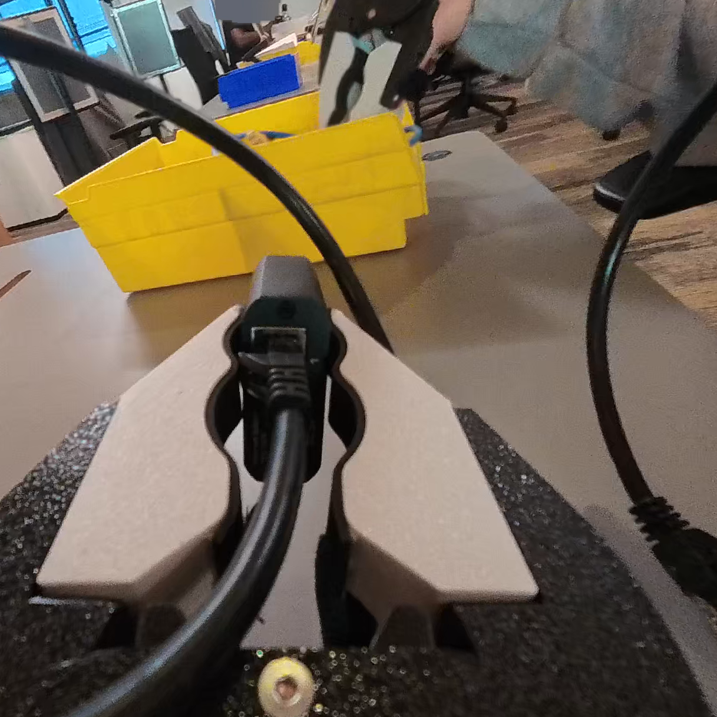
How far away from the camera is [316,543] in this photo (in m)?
0.188

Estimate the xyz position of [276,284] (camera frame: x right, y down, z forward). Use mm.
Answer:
(-22, -19, 117)

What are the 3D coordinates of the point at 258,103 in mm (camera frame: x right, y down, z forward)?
(-375, -906, 1642)

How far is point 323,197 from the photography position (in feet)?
1.176

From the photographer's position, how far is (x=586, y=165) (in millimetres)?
2383

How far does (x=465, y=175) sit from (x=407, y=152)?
0.188 m

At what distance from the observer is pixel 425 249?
0.385 m

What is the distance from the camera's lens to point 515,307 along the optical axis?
302 millimetres

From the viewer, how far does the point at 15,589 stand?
5.5cm

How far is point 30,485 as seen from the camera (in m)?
0.068

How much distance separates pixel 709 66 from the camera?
1.226 feet

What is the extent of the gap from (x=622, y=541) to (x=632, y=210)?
4.25 inches

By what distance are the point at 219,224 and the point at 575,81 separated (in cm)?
30.6

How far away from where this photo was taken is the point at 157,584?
2.35 inches

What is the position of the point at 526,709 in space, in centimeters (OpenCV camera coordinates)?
(1.6, 3.5, 5.2)
